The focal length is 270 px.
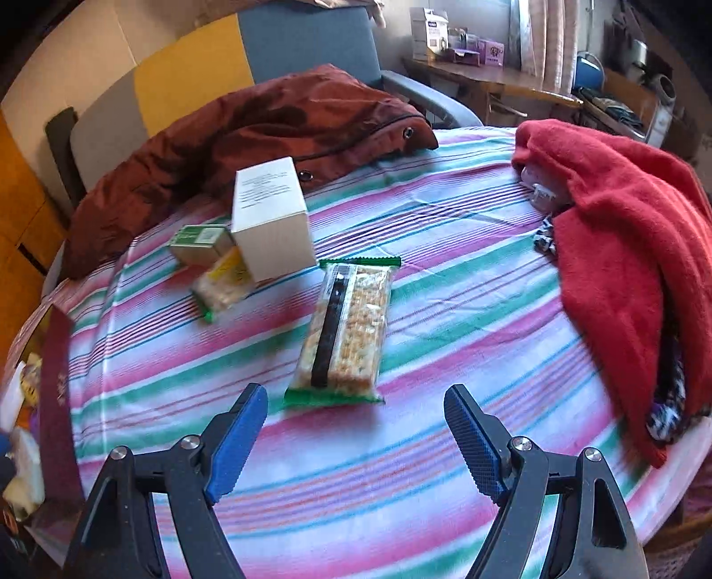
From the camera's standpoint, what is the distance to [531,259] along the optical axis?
0.202 m

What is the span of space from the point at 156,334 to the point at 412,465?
0.789 feet

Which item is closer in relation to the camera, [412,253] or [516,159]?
[412,253]

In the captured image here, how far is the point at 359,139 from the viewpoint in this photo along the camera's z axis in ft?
0.874

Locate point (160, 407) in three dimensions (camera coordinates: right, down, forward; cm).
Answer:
(-15.7, 7.7, 17.1)

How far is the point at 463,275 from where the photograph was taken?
0.202m

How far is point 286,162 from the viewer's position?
0.665ft

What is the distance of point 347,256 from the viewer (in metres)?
0.225

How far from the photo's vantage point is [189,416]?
6.56 inches

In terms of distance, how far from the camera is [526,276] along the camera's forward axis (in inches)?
7.63

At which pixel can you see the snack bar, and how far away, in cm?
[343,330], 16.9 cm

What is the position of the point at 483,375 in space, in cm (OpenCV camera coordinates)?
(8.3, 4.1, 16.0)

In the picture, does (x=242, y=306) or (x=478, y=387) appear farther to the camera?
(x=242, y=306)

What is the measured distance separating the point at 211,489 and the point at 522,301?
0.218 m

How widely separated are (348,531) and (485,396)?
0.384 feet

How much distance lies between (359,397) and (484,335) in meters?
0.096

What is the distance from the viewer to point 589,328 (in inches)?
6.00

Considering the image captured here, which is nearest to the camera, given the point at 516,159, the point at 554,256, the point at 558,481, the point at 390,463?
the point at 558,481
